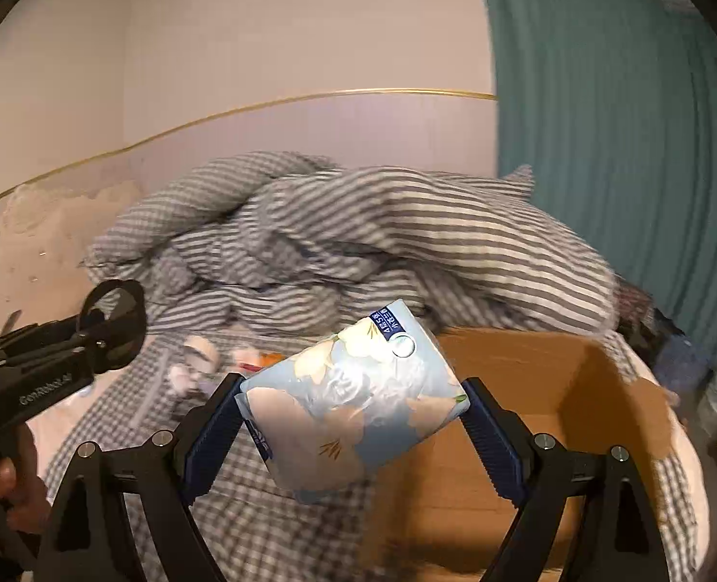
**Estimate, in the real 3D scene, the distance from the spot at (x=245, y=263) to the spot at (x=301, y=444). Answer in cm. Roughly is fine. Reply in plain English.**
The 3D distance between the spot at (x=245, y=263) and the spot at (x=301, y=444) comes to 57 centimeters.

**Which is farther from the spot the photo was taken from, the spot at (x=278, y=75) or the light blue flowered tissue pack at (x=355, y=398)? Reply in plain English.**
Seen from the camera, of the spot at (x=278, y=75) and the light blue flowered tissue pack at (x=355, y=398) the further one is the spot at (x=278, y=75).

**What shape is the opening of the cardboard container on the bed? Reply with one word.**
Rectangular

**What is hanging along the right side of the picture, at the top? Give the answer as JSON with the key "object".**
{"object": "curtain"}

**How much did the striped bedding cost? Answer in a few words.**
Can't tell from the photo.

